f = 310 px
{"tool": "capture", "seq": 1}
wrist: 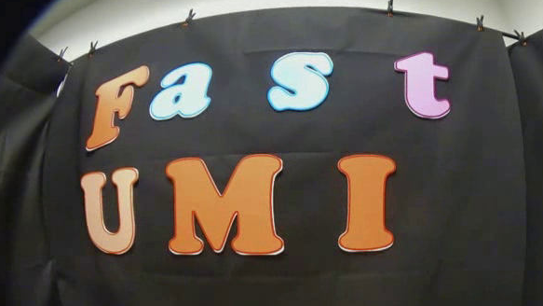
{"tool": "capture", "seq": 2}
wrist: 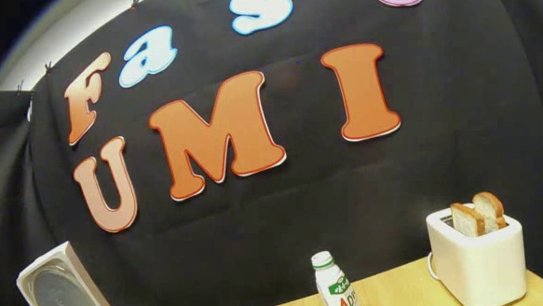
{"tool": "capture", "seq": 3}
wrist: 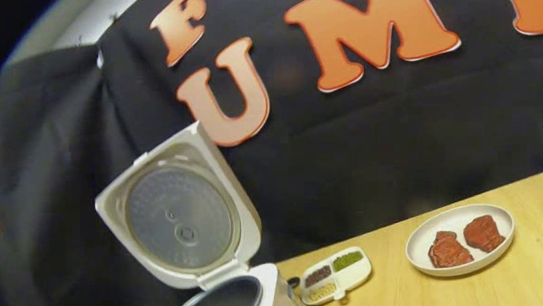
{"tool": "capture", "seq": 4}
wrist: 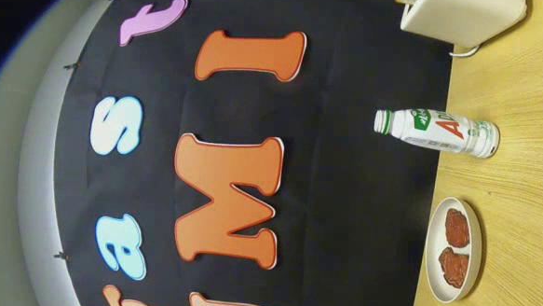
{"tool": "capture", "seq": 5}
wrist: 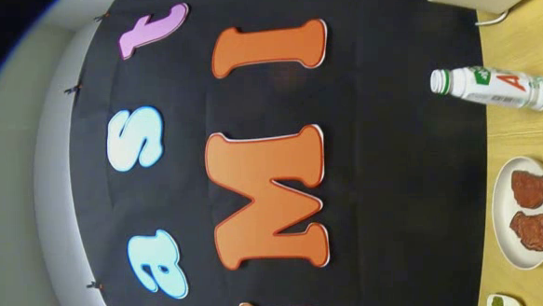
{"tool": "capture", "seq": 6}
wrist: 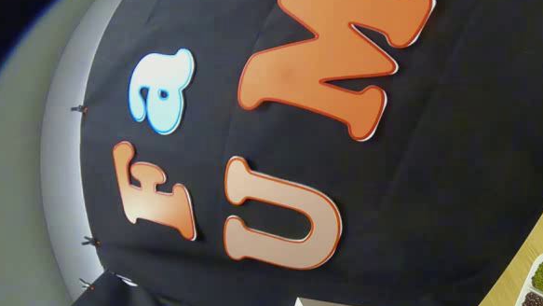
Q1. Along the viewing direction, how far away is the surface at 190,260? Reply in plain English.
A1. The distance from the camera to the surface at 190,260 is 0.879 m.

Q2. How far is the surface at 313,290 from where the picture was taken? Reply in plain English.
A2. The surface at 313,290 appears at a camera distance of 0.754 m.

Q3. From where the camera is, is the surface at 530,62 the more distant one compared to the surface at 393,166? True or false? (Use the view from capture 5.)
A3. false

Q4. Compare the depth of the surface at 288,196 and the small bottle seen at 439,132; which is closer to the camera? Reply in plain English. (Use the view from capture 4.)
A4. Looking at the surface at 288,196 and the small bottle seen at 439,132, what sits nearer the lens is the small bottle seen at 439,132.

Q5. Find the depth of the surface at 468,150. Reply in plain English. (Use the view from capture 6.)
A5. The z-distance from the camera to the surface at 468,150 is 0.514 m.

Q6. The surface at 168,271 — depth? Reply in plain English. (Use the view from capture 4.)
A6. The distance between the lens and the surface at 168,271 is 0.849 m.

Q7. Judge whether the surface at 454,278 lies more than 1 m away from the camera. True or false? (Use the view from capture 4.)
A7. false

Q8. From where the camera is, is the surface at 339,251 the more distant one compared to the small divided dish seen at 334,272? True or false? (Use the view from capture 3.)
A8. true

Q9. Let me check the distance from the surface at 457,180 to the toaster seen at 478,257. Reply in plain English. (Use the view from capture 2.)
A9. Measured point to point, the surface at 457,180 and the toaster seen at 478,257 are 0.382 m apart.

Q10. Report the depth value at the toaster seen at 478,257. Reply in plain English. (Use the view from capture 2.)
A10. Looking through the camera, the toaster seen at 478,257 is about 0.323 m away.

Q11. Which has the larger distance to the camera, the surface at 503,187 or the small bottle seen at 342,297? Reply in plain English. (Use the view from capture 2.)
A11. In terms of distance to the camera, between the surface at 503,187 and the small bottle seen at 342,297 the larger belongs to the surface at 503,187.

